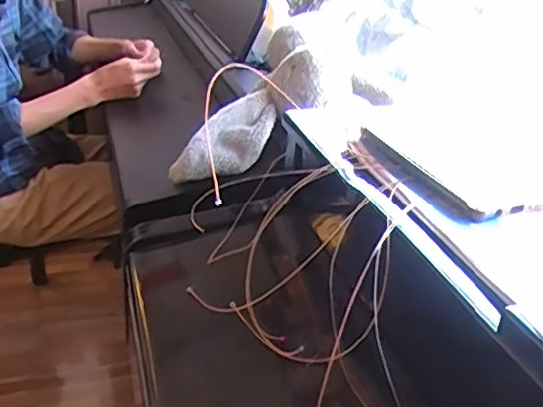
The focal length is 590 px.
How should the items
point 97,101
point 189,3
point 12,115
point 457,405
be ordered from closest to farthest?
1. point 457,405
2. point 12,115
3. point 97,101
4. point 189,3

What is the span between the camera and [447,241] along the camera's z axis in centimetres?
40.7

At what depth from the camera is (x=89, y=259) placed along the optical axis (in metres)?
2.009

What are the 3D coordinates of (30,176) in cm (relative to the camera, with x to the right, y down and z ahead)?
(-51.3, -5.8, 125.7)

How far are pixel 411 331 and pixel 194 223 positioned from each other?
0.925 feet

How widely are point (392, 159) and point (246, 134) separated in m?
0.304

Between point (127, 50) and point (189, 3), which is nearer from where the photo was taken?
point (127, 50)

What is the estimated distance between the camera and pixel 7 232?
1221 mm

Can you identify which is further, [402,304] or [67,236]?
[67,236]

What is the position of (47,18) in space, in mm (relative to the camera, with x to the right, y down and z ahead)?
(-562, -464, 1478)

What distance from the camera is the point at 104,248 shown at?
2065 mm

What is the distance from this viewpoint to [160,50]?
1286mm

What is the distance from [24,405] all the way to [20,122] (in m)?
0.730

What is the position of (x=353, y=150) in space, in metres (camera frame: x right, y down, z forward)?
(0.075, -0.048, 0.538)

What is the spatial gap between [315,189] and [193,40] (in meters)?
0.773

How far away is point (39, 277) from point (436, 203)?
172.2cm

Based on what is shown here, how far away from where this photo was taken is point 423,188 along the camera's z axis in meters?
0.471

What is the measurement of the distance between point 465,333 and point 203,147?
1.491 feet

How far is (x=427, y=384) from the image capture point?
0.411 metres

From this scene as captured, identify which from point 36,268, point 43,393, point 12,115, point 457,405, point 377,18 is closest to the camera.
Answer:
point 457,405

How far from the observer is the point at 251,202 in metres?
0.656

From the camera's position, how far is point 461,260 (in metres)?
0.396

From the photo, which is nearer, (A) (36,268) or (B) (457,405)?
(B) (457,405)
